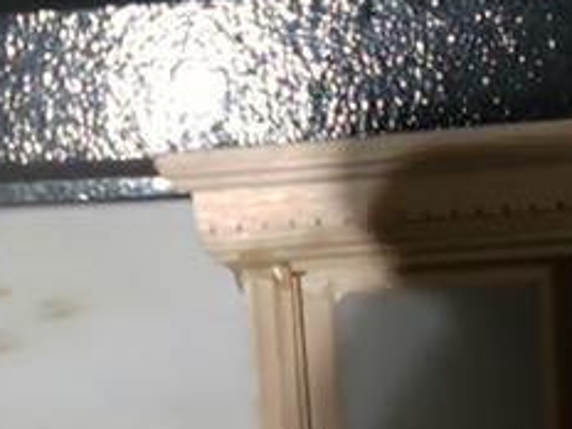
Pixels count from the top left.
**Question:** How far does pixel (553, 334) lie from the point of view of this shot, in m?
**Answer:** 0.209 meters.

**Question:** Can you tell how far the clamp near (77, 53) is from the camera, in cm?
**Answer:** 20.9 centimeters.

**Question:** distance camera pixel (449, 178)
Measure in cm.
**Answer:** 19.2 centimeters.

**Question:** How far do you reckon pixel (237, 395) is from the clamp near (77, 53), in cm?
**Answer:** 7.6 centimeters.

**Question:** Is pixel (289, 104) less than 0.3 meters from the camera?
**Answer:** Yes.

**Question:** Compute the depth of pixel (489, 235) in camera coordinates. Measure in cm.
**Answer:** 19.6 centimeters.

